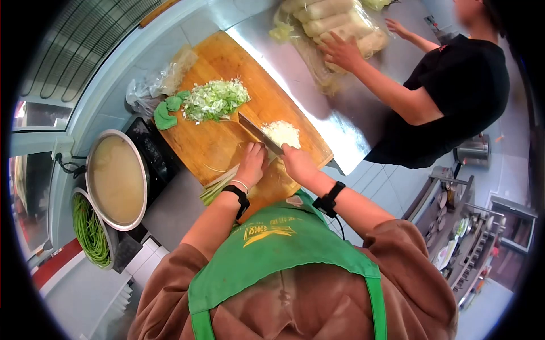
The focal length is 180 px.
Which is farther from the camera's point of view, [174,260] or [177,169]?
[177,169]

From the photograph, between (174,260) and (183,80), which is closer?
(174,260)

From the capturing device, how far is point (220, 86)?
502 mm

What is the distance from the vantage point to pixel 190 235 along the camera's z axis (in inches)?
12.03

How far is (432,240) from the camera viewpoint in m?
1.540

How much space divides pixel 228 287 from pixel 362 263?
160 millimetres

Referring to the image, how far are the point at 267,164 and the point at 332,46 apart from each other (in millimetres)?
487

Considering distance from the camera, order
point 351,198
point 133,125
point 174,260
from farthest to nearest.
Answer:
1. point 133,125
2. point 351,198
3. point 174,260

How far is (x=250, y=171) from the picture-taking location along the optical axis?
0.504 m

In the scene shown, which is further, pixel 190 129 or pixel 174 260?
pixel 190 129

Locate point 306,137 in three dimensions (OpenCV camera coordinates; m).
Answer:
(0.105, -0.114, 0.598)

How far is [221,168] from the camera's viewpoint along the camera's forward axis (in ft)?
1.885

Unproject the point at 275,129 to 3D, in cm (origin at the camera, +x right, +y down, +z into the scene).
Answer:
(-0.1, -13.4, 56.5)

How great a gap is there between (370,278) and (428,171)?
98.96 inches

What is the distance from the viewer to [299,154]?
1.498ft

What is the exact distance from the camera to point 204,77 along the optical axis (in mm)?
518

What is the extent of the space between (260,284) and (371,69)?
55.3cm

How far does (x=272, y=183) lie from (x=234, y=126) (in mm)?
233

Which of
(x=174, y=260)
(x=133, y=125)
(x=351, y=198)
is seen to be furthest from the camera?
(x=133, y=125)

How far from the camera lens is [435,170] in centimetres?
170.7

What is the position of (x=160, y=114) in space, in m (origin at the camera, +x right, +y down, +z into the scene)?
(-0.394, -0.189, 0.476)

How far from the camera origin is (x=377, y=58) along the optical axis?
2.307 ft

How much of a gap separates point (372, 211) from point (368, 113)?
1.640 ft
